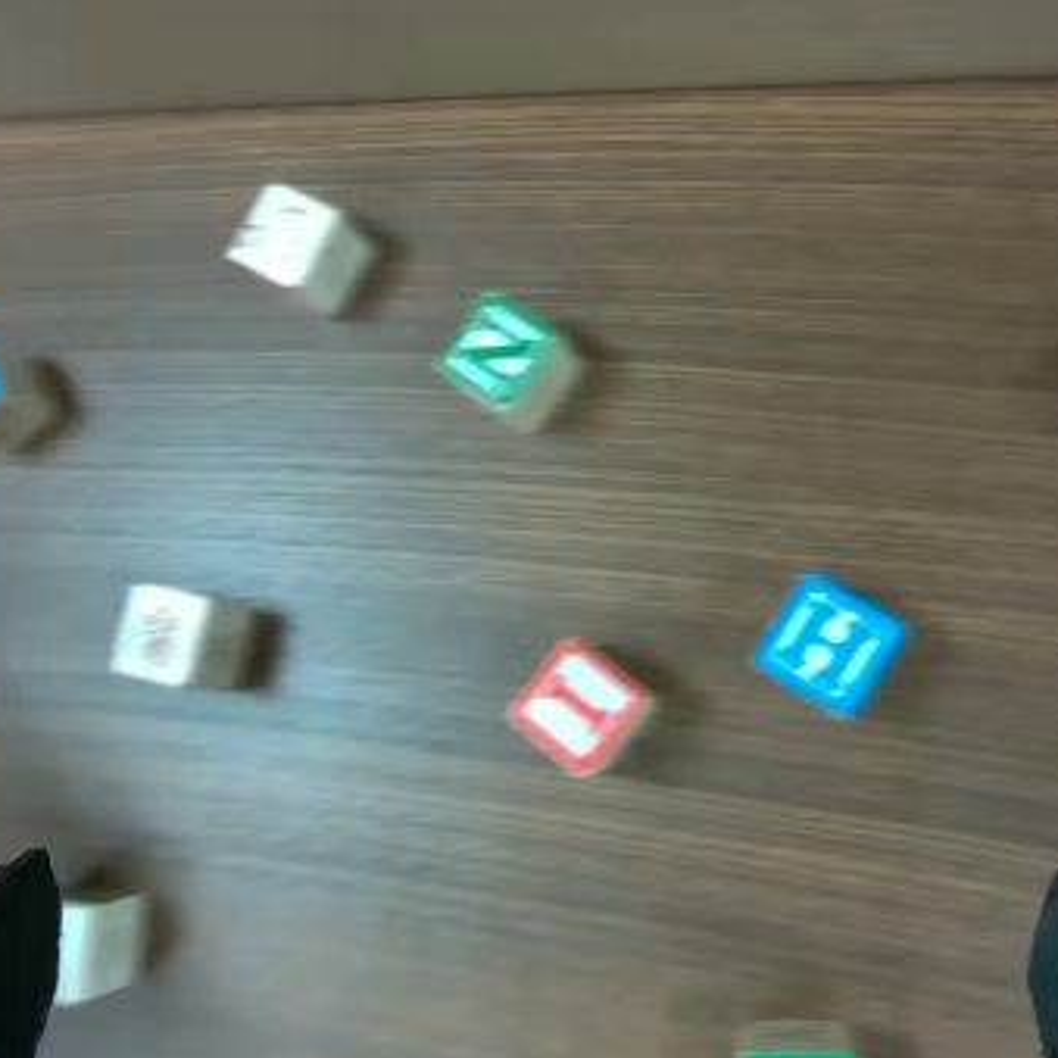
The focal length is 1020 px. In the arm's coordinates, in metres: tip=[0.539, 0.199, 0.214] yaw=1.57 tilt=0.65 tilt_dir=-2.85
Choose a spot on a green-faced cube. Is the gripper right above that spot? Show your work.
Green-faced cube: pixel (510, 366)
Where the gripper would land: (707, 792)
Error right in the image ≈ -0.055 m
Error up in the image ≈ 0.131 m
Image right, in the arm's axes = (cos(yaw), sin(yaw)) = (cos(1.57), sin(1.57)) = (0.001, 1.000)
Image up, in the arm's axes = (-sin(yaw), cos(yaw)) = (-1.000, 0.001)
Move = error right × image right + error up × image up = -0.055 × (0.001, 1.000) + 0.131 × (-1.000, 0.001) = (-0.131, -0.055) m
Target = tip + move = (0.539, 0.199) + (-0.131, -0.055) = (0.408, 0.144) m
Distance to move = √((-0.131)² + (-0.055)²) = 0.142 m
Lined up (within 0.02 m)? 0.142 ≥ 0.02, so no
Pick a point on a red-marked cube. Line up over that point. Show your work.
Red-marked cube: pixel (578, 710)
Where the gripper would land: (707, 792)
Error right in the image ≈ -0.034 m
Error up in the image ≈ 0.025 m
Image right, in the arm's axes = (cos(yaw), sin(yaw)) = (cos(1.57), sin(1.57)) = (0.001, 1.000)
Image up, in the arm's axes = (-sin(yaw), cos(yaw)) = (-1.000, 0.001)
Move = error right × image right + error up × image up = -0.034 × (0.001, 1.000) + 0.025 × (-1.000, 0.001) = (-0.025, -0.034) m
Target = tip + move = (0.539, 0.199) + (-0.025, -0.034) = (0.514, 0.165) m
Distance to move = √((-0.025)² + (-0.034)²) = 0.042 m
Lined up already (within 0.02 m)? 0.042 ≥ 0.02, so no
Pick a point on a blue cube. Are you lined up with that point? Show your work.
Blue cube: pixel (828, 647)
Where the gripper would land: (707, 792)
Error right in the image ≈ 0.037 m
Error up in the image ≈ 0.042 m
Image right, in the arm's axes = (cos(yaw), sin(yaw)) = (cos(1.57), sin(1.57)) = (0.001, 1.000)
Image up, in the arm's axes = (-sin(yaw), cos(yaw)) = (-1.000, 0.001)
Move = error right × image right + error up × image up = 0.037 × (0.001, 1.000) + 0.042 × (-1.000, 0.001) = (-0.042, 0.037) m
Target = tip + move = (0.539, 0.199) + (-0.042, 0.037) = (0.497, 0.236) m
Distance to move = √((-0.042)² + 0.037²) = 0.056 m
Lined up (within 0.02 m)? 0.056 ≥ 0.02, so no
